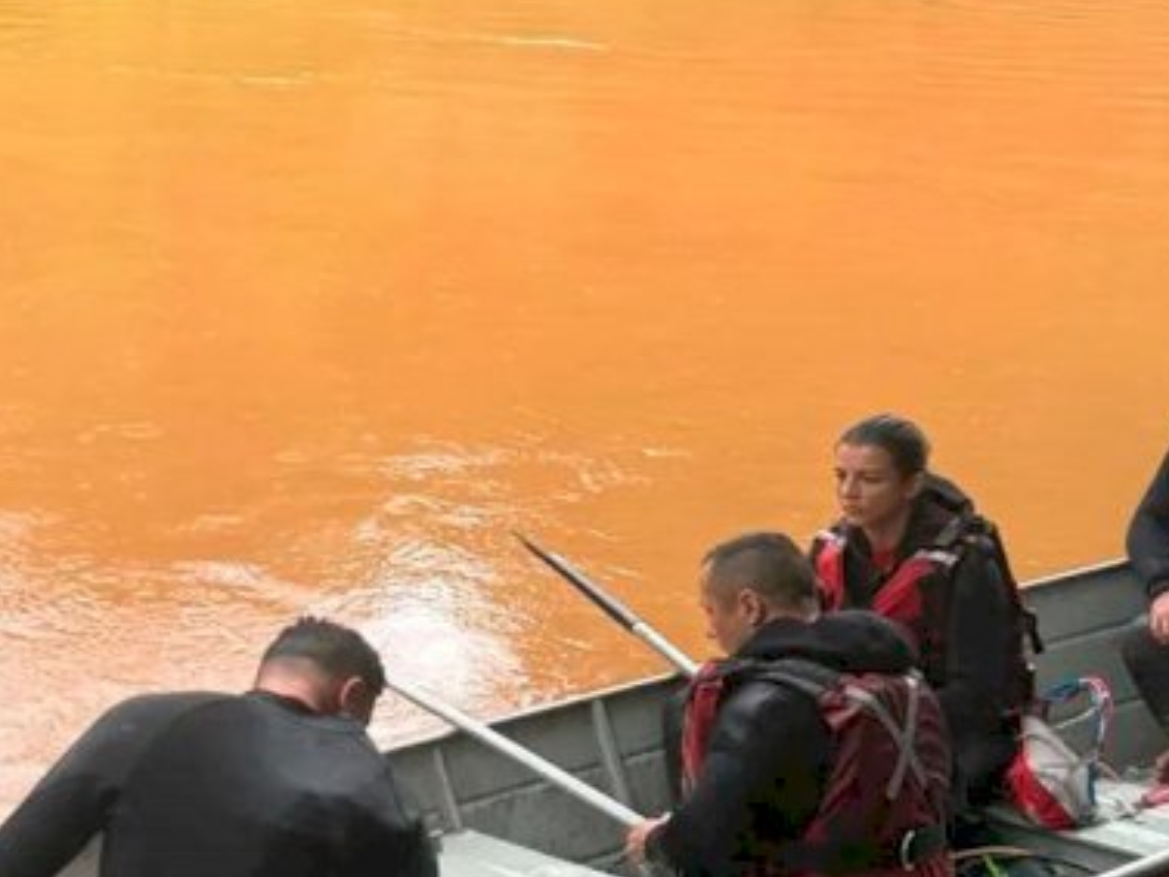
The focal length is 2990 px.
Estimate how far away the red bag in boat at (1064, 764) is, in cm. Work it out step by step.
Opposite edges: (1080, 676), (1060, 831)
Real span ≈ 35.1 cm
Apparent span = √((1080 − 1060)² + (831 − 676)²) = 156 px
Distance = focal length × real span / apparent span = 2990 × 35.1 / 156 = 672.8 cm
